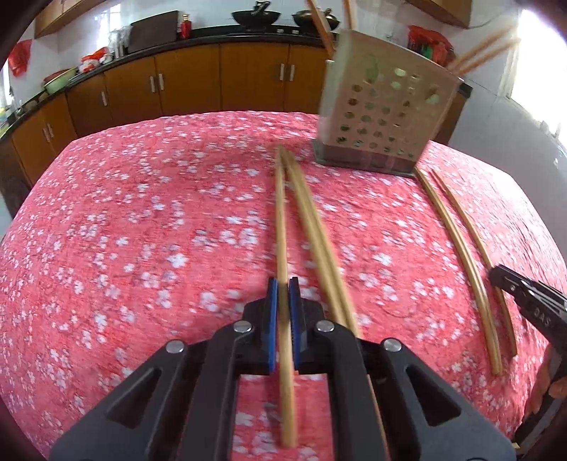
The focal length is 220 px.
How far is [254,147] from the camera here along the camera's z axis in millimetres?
226

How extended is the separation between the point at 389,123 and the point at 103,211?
0.934 feet

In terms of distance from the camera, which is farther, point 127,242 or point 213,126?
point 213,126

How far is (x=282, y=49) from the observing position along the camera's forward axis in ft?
2.853

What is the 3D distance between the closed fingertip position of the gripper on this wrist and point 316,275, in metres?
0.024

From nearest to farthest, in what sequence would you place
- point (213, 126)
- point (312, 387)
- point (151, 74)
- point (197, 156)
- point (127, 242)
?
point (312, 387) → point (127, 242) → point (197, 156) → point (213, 126) → point (151, 74)

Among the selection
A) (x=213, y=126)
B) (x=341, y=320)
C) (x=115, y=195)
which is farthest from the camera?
(x=213, y=126)

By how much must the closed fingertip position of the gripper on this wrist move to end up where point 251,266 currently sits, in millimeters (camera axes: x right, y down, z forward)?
(-20, -13, 5)

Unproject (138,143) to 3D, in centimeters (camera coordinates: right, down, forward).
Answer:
(-19.1, -11.6, 22.4)

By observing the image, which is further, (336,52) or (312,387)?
(336,52)

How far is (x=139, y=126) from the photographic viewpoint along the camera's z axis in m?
0.256

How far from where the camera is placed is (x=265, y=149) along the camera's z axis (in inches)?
8.83

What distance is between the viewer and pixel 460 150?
130.7cm

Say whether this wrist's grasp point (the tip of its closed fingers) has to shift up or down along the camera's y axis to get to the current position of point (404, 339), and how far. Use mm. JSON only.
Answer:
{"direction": "down", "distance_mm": 33}

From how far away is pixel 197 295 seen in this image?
0.119 metres

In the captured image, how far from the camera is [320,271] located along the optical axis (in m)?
0.135

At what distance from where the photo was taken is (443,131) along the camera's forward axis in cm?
133.6

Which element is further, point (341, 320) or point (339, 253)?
point (339, 253)

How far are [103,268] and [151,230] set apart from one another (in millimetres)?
50

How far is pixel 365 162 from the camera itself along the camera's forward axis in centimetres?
21.4

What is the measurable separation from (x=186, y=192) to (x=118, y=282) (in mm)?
94

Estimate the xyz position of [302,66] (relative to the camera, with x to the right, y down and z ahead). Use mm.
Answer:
(112, -925, 962)

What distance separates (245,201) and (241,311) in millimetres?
89

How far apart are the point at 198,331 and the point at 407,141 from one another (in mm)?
249

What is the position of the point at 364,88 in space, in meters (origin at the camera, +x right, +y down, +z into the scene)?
(0.071, -0.124, 0.148)

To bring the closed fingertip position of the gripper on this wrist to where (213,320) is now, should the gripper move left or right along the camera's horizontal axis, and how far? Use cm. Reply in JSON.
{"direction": "left", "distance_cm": 3.9}

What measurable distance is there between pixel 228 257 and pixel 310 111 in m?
1.330
